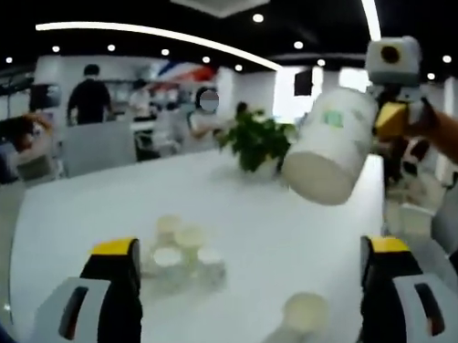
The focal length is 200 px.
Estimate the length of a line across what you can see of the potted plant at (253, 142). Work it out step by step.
True size ≈ 25.7 cm
Edge pixels: (241, 168), (265, 118)
Size in the image = √((265 - 241)² + (168 - 118)²) = 55 px
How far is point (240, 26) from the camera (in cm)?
339.7
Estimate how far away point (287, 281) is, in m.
0.344
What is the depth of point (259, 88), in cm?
553.3
